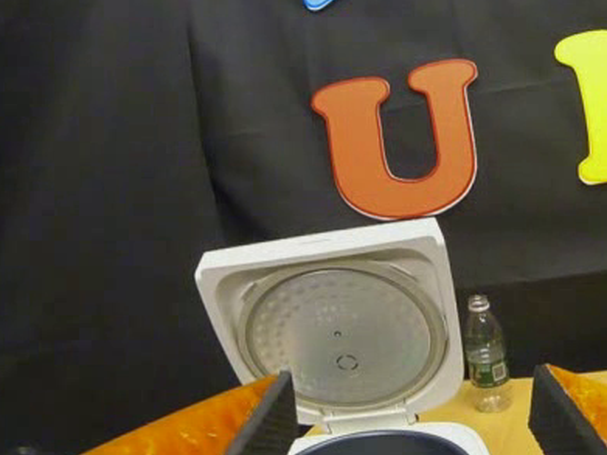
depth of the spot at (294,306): 44 cm
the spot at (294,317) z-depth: 44 cm
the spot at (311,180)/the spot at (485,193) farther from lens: the spot at (311,180)
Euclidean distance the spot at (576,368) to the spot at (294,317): 57 cm
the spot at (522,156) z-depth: 73 cm
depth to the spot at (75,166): 80 cm
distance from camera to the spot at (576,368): 72 cm
